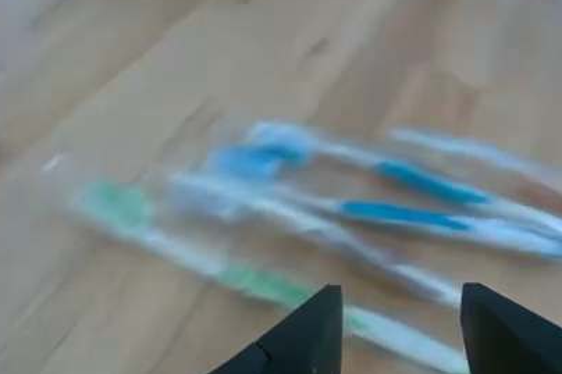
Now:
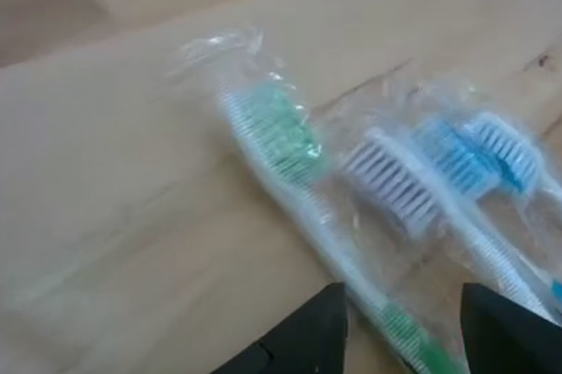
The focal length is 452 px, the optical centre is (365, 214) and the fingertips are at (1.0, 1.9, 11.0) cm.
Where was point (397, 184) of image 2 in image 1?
[204, 197]
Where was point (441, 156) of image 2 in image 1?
[233, 164]
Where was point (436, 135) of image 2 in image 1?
[224, 157]
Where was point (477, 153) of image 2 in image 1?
[259, 154]
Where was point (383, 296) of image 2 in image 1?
[220, 263]
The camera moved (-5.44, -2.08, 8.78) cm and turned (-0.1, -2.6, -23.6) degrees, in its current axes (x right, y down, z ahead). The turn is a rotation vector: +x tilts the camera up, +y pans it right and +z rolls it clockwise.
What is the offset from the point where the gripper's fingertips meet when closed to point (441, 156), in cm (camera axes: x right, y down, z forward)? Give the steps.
Match in image 1: (233, 164)
Lens distortion: small
Without the rotation = (233, 164) rotated by (0.1, 2.6, 23.6) degrees = (285, 120)
Parallax in x = 285 - 441 = -156 px
Pixels from centre = 285 - 365 = -80 px
Depth = (focal length * move right - pixels from centre * move ahead) / parallax = (452 * (-5.44) - (-80) * 8.78) / (-156) = (-2458.88 - (-702.4)) / (-156) = -1756.48 / (-156) = 11.3 cm
Right of the camera = (x - centre x) * depth / focal length = (441 - 365) * 11.3 / 452 = 1.9 cm
Down from the camera = (y - centre y) * depth / focal length = (156 - 214) * 11.3 / 452 = -1.5 cm
Offset = (right, down, depth) - fingertips = (1.9, -1.5, 11.3) - (1.0, 1.9, 11.0) = (0.9, -3.4, 0.3) cm
Is that point where the fingertips would close? no
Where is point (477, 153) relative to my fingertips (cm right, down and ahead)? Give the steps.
Match in image 1: (259, 154)
Lens distortion: small
Without the rotation = (259, 154) rotated by (0.1, 2.6, 23.6) degrees = (312, 121)
Parallax in x = 312 - 477 = -165 px
Pixels from centre = 312 - 365 = -53 px
Depth = (focal length * move right - pixels from centre * move ahead) / parallax = (452 * (-5.44) - (-53) * 8.78) / (-165) = (-2458.88 - (-465.34)) / (-165) = -1993.54 / (-165) = 12.1 cm
Right of the camera = (x - centre x) * depth / focal length = (477 - 365) * 12.1 / 452 = 3.0 cm
Down from the camera = (y - centre y) * depth / focal length = (153 - 214) * 12.1 / 452 = -1.6 cm
Offset = (right, down, depth) - fingertips = (3.0, -1.6, 12.1) - (1.0, 1.9, 11.0) = (2.0, -3.5, 1.1) cm
Is that point where the fingertips would close? no
